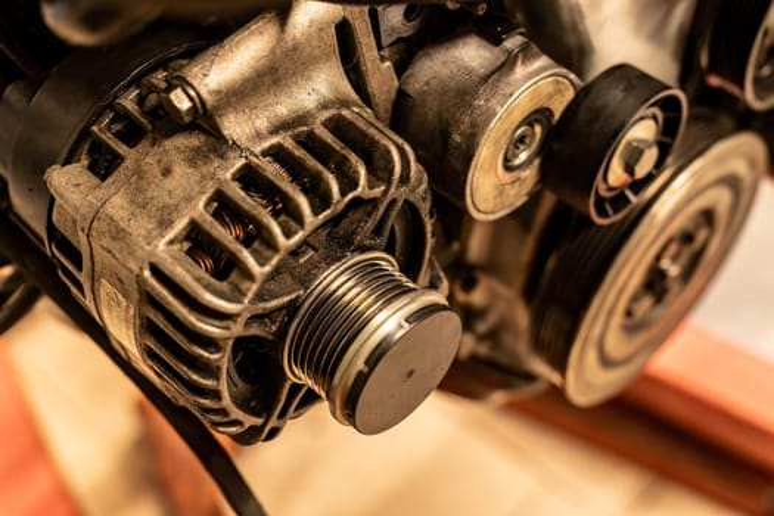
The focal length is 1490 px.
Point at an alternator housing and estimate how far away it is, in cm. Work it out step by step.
Pixel: (229, 232)
Endpoints: (105, 326), (376, 120)
Apparent size = √((376 − 105)² + (326 − 120)²) = 340 px
Real size ≈ 12.3 cm
Depth = focal length × real size / apparent size = 1490 × 12.3 / 340 = 53.9 cm
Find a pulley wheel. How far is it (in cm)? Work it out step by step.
Pixel: (645, 266)
Endpoints: (553, 378), (754, 133)
Apparent size = √((754 − 553)² + (378 − 133)²) = 317 px
Real size ≈ 15.3 cm
Depth = focal length × real size / apparent size = 1490 × 15.3 / 317 = 71.9 cm
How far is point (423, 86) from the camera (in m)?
0.599
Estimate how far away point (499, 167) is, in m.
0.603
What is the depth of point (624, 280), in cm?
70.2
